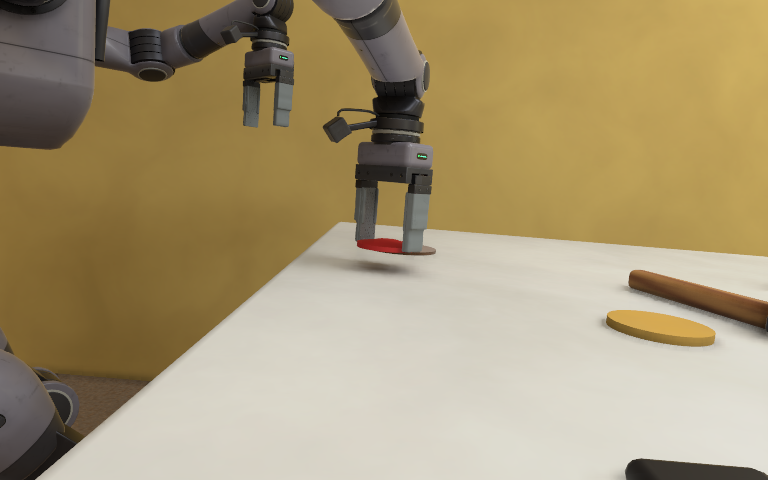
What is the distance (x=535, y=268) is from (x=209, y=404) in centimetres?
63.7

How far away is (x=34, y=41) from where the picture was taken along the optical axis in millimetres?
600

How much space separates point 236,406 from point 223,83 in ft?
5.946

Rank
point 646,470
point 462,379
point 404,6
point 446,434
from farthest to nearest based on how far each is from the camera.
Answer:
point 404,6 → point 462,379 → point 446,434 → point 646,470

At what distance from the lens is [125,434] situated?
0.237 m

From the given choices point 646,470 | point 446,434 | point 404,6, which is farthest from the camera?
point 404,6

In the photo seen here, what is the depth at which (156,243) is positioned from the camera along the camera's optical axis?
1.968m

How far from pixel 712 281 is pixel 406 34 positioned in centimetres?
62.4

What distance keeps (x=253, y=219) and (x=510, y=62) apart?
106.9 cm

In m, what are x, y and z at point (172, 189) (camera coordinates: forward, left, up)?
(1.944, 0.766, 0.183)

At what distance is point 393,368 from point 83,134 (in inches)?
77.62

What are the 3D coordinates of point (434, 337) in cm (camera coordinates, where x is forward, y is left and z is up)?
(42.0, -4.0, -7.6)

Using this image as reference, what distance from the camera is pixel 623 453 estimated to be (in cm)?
25.7

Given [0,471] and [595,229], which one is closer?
[0,471]

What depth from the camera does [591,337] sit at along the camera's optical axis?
457mm

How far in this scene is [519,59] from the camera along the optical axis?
1870 mm

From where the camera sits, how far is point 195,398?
0.914 ft

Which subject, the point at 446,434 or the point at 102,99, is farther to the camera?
the point at 102,99

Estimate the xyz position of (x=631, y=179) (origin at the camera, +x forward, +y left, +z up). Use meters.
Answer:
(1.913, -0.882, 0.216)

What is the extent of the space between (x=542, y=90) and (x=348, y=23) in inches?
60.45

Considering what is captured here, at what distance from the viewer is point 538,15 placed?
1.852 metres

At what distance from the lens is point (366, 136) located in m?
1.910

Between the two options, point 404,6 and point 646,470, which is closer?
point 646,470
